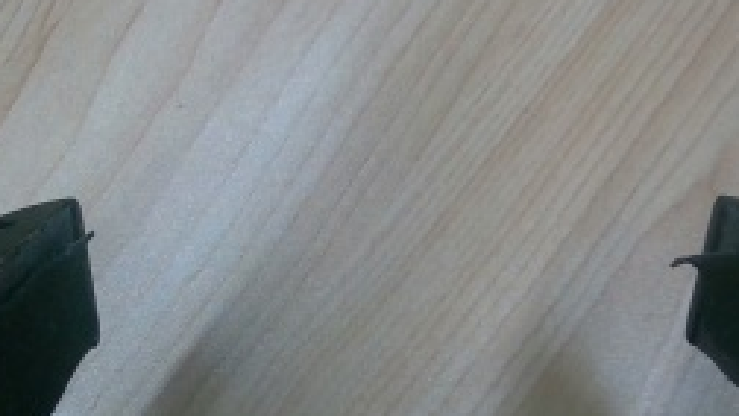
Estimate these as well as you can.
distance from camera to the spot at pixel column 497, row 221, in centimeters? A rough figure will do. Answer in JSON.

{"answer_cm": 13}

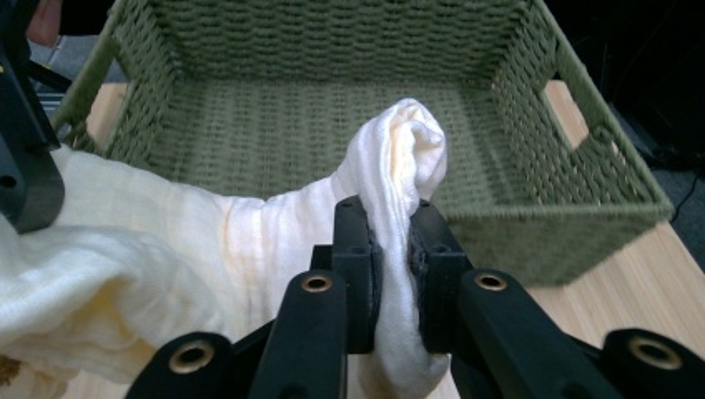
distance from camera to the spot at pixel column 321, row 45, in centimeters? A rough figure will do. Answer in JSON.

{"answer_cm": 39}

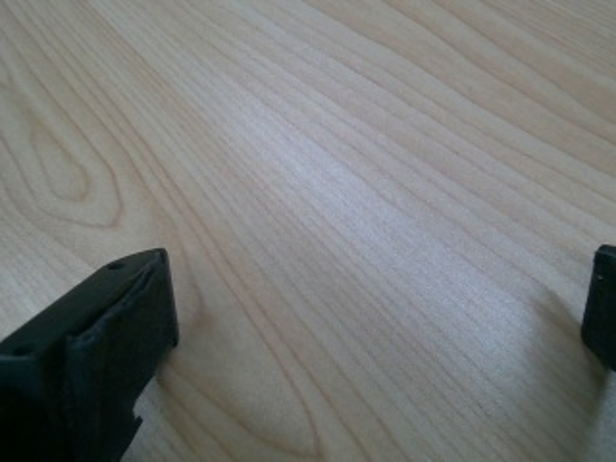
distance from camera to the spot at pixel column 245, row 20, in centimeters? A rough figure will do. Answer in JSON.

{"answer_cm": 15}

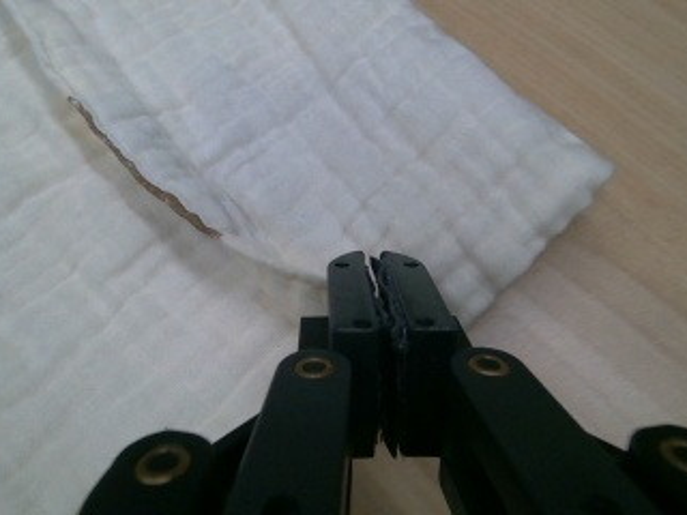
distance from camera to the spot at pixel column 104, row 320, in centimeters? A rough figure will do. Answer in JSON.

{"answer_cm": 12}

